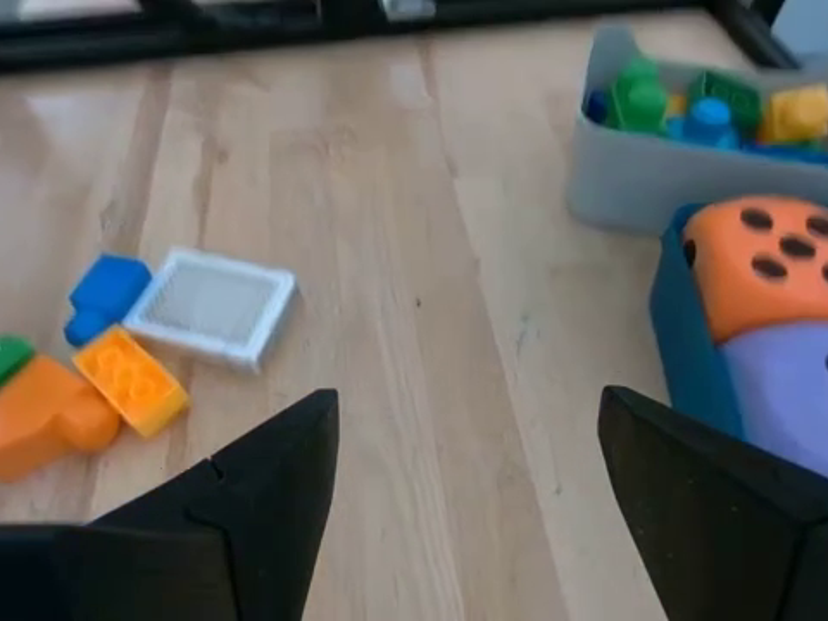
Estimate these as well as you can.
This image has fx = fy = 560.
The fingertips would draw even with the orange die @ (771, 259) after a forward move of 17 cm.
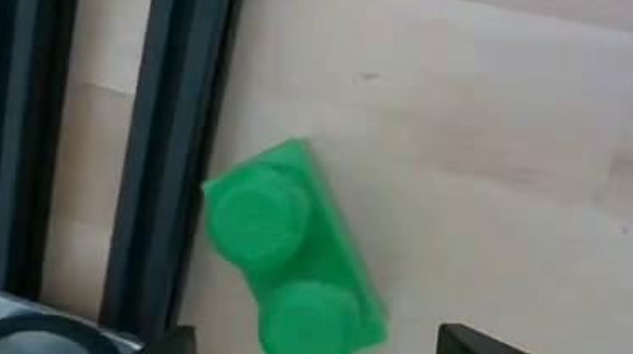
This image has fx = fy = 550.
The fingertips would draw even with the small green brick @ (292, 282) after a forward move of 4 cm.
